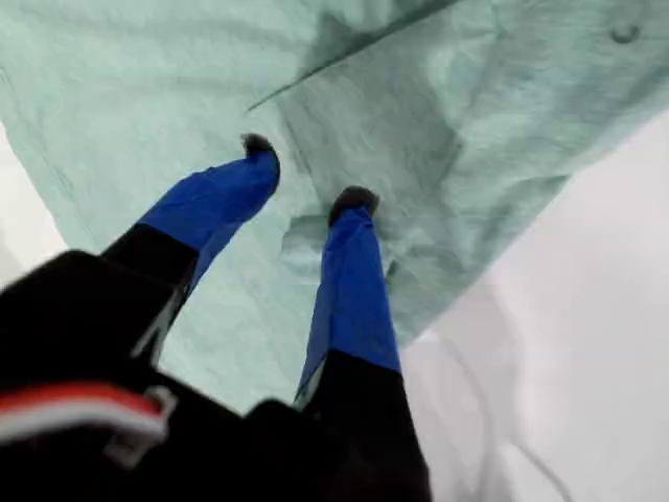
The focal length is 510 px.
i need the depth for the spot at pixel (658, 311)
A) 21.0 cm
B) 7.7 cm
C) 34.6 cm
D) 12.7 cm
A) 21.0 cm
Which is closest to the camera between the spot at pixel (17, 88) and the spot at pixel (550, 321)?
A) the spot at pixel (550, 321)
B) the spot at pixel (17, 88)
A) the spot at pixel (550, 321)
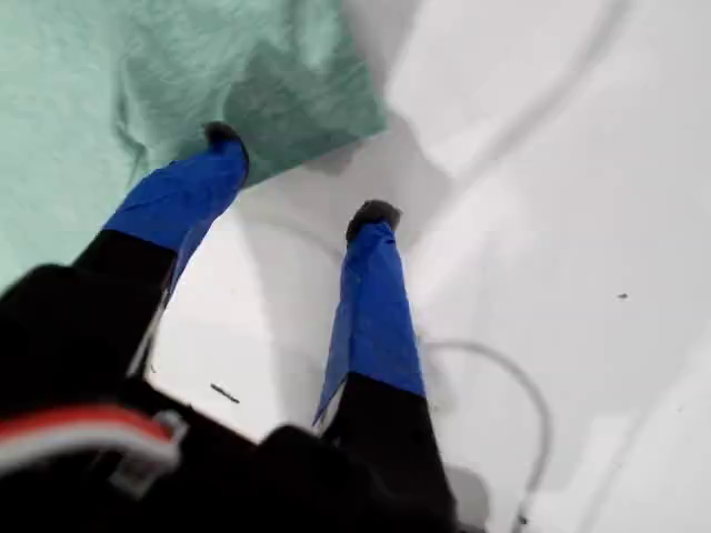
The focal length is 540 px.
i need the depth for the spot at pixel (268, 300)
A) 45.7 cm
B) 21.7 cm
B) 21.7 cm
Which is closest to the camera between the spot at pixel (282, 278) and the spot at pixel (438, 112)?
A) the spot at pixel (438, 112)
B) the spot at pixel (282, 278)
A) the spot at pixel (438, 112)
